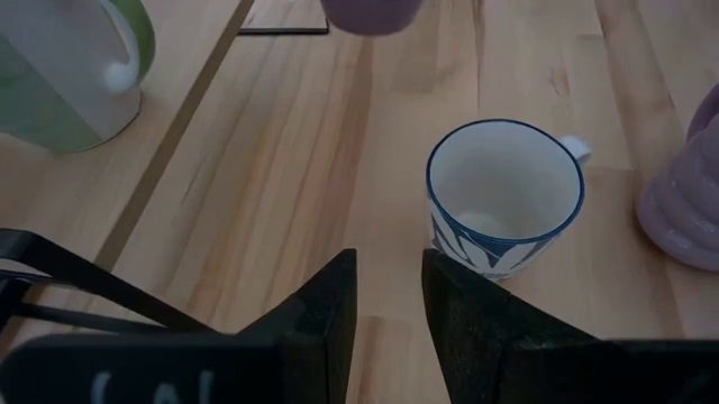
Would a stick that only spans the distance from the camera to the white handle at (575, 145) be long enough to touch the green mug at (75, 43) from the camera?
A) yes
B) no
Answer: A)
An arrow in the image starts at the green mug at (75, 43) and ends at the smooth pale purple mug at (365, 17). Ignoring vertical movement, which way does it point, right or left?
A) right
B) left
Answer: A)
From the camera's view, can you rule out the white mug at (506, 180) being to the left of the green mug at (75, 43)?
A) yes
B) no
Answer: A)
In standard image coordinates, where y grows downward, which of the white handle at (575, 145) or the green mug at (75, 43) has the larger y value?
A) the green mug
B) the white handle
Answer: B)
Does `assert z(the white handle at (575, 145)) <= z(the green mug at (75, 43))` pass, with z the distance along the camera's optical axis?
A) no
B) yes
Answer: A)
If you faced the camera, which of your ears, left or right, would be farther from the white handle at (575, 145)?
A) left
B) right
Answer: B)
